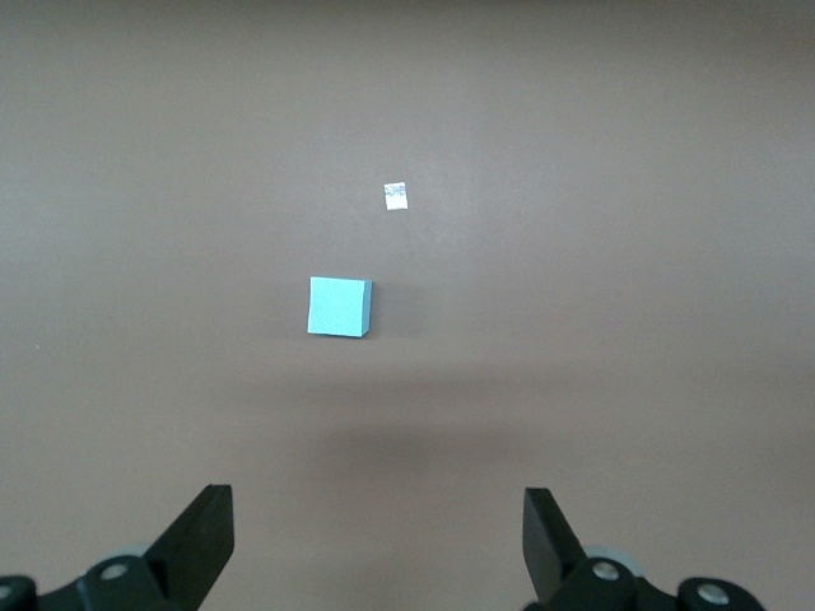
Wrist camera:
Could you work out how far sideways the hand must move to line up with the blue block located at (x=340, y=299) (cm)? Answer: left by 6.6
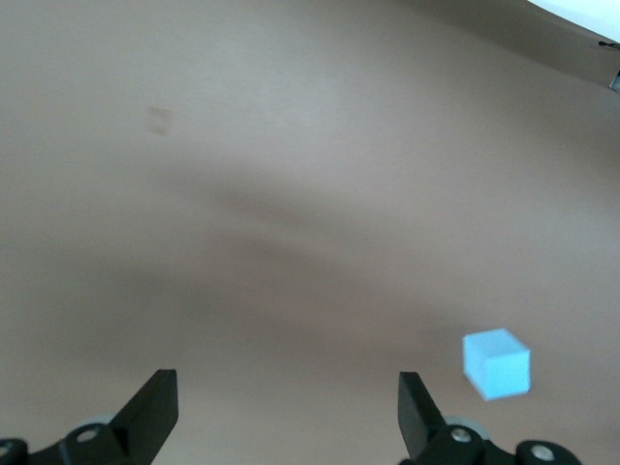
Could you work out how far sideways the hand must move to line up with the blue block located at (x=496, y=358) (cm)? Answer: right by 24.8
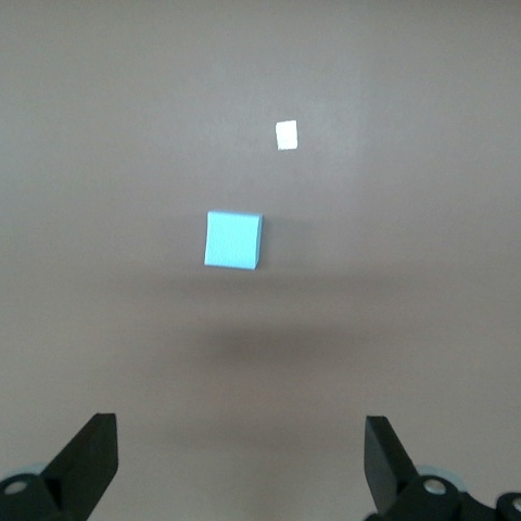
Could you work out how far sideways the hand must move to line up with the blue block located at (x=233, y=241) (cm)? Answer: left by 3.1
